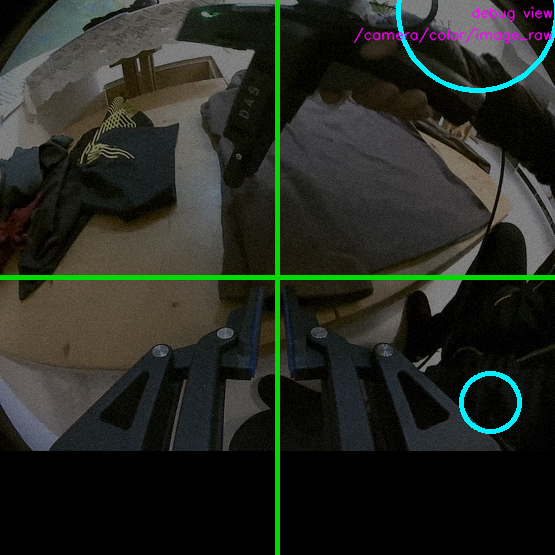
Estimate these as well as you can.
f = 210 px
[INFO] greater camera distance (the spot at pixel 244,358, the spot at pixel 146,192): the spot at pixel 146,192
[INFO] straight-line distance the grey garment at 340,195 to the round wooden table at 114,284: 0.247 m
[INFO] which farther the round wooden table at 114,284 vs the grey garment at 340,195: the grey garment
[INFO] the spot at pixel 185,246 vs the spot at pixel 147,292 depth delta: 0.031 m
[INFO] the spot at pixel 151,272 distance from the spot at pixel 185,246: 0.042 m
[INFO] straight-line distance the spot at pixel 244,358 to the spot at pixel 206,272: 0.116 m
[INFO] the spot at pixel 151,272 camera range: 0.165 m
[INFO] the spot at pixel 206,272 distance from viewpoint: 0.172 m
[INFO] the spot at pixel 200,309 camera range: 0.152 m
